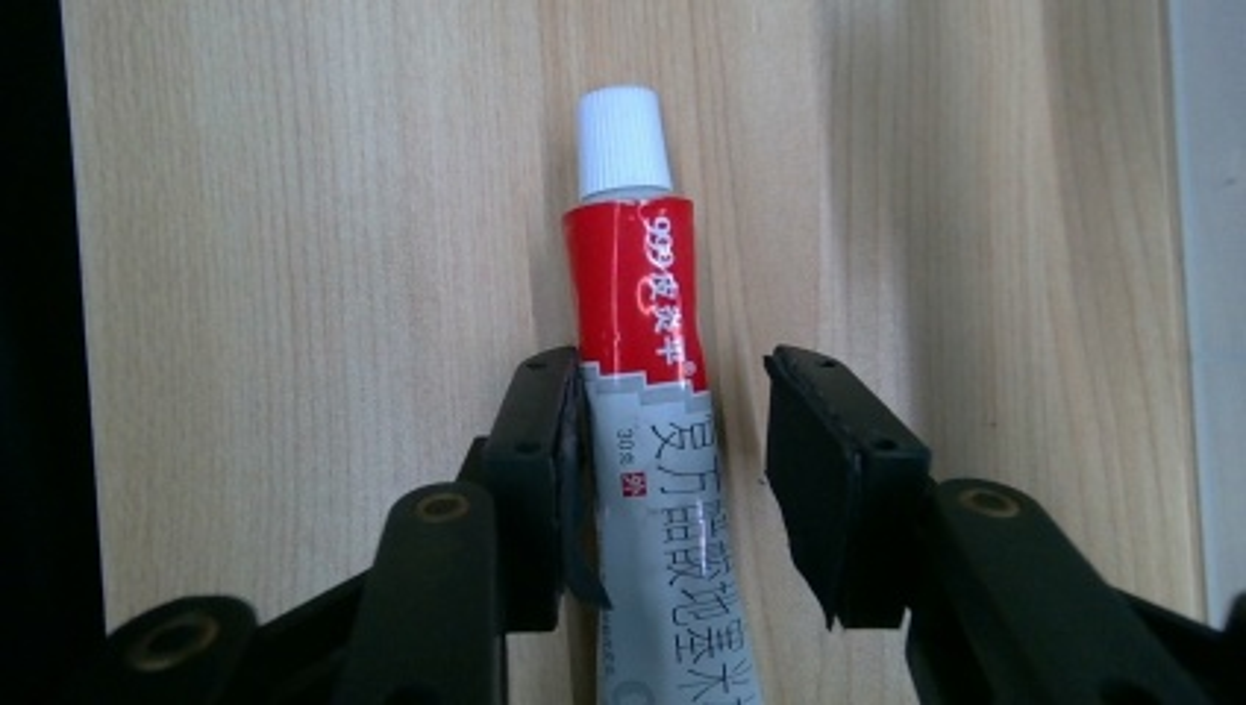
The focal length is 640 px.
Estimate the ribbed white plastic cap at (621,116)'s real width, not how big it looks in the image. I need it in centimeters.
1.3 centimeters

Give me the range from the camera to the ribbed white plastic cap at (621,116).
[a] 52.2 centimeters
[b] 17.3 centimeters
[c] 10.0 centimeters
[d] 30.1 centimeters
c

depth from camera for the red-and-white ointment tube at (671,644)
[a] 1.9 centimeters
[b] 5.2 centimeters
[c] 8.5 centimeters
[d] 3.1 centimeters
c

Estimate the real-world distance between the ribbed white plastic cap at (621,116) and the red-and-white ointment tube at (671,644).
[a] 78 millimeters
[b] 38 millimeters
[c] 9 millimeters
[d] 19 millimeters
a

